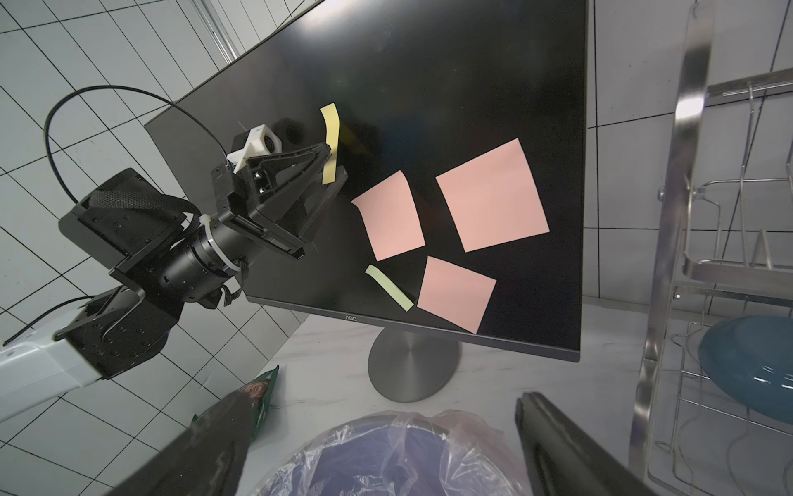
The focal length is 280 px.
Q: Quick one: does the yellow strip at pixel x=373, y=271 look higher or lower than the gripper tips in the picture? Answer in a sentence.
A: In the picture, the yellow strip at pixel x=373, y=271 appears higher than the gripper tips.
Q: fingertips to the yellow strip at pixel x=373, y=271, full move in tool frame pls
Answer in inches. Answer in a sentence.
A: You'd move 0.8 inches to the left, 4.2 inches down and 10.3 inches forward.
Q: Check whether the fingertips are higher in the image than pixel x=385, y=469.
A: Yep.
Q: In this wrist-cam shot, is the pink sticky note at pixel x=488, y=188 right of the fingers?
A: yep
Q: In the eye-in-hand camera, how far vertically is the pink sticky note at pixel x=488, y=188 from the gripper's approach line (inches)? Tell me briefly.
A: Around 0.8 inches up, I think.
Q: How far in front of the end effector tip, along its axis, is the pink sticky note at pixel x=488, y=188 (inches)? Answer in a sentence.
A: It's 7.3 inches.
